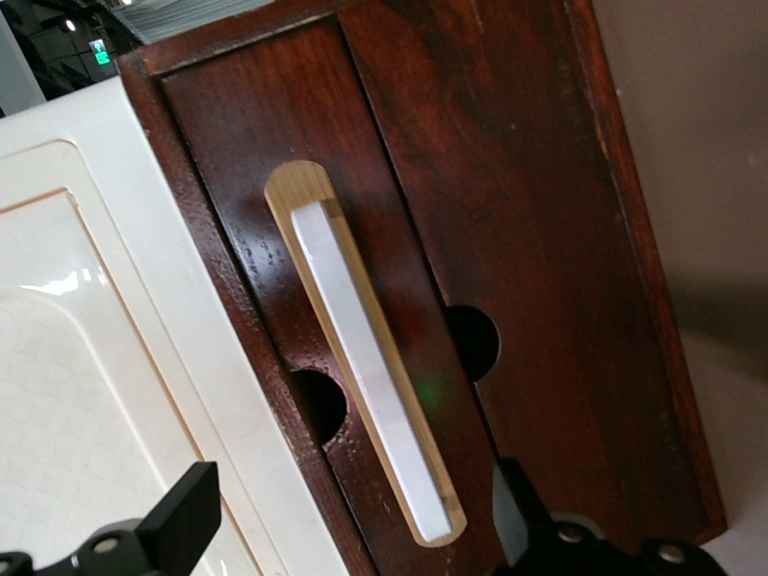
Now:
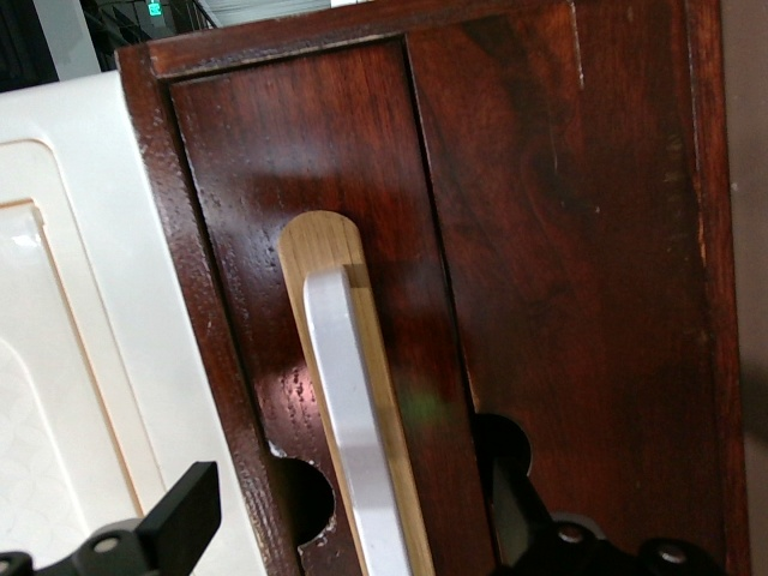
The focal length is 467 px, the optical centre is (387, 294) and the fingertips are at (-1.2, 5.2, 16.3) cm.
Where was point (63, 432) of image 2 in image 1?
[117, 378]
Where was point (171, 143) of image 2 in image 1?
[168, 125]
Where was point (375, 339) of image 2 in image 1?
[355, 257]
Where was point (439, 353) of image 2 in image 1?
[408, 262]
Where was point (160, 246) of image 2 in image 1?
[173, 211]
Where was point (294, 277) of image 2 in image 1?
[283, 217]
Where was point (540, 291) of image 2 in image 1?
[480, 198]
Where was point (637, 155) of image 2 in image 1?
[536, 78]
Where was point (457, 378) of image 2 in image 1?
[427, 281]
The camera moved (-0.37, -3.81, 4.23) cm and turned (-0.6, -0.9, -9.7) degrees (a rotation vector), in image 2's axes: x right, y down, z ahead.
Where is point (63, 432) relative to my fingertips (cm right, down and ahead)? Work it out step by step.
Match in image 1: (117, 378)
Lens distortion: small
Without the rotation = (117, 378) rotated by (0.6, 0.9, 9.7) degrees = (117, 327)
Disparity in y = 327 - 432 = -105 px
Pixels from centre = 327 - 294 = 33 px
Depth = (focal length * move down - pixels from centre * move ahead) / disparity = (467 * (-3.81) - 33 * 4.23) / (-105) = (-1779.27 - 139.59) / (-105) = -1918.86 / (-105) = 18.3 cm
Right of the camera ~ -12.9 cm
Down from the camera ~ 5.5 cm
Offset = (right, down, depth) - fingertips = (-12.9, 5.5, 18.3) - (-1.2, 5.2, 16.3) = (-11.7, 0.3, 2.0) cm
Would the fingertips close on that exact spot? no
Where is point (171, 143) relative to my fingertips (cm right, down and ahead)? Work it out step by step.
Match in image 1: (168, 125)
Lens distortion: small
Without the rotation = (168, 125) rotated by (0.6, 0.9, 9.7) degrees = (208, 87)
Disparity in y = 87 - 143 = -56 px
Pixels from centre = 87 - 294 = -207 px
Depth = (focal length * move down - pixels from centre * move ahead) / disparity = (467 * (-3.81) - (-207) * 4.23) / (-56) = (-1779.27 - (-875.61)) / (-56) = -903.66 / (-56) = 16.1 cm
Right of the camera = (x - centre x) * depth / focal length = (171 - 387) * 16.1 / 467 = -7.4 cm
Down from the camera = (y - centre y) * depth / focal length = (143 - 294) * 16.1 / 467 = -5.2 cm
Offset = (right, down, depth) - fingertips = (-7.4, -5.2, 16.1) - (-1.2, 5.2, 16.3) = (-6.2, -10.4, -0.2) cm
Would the fingertips close on that exact spot? no
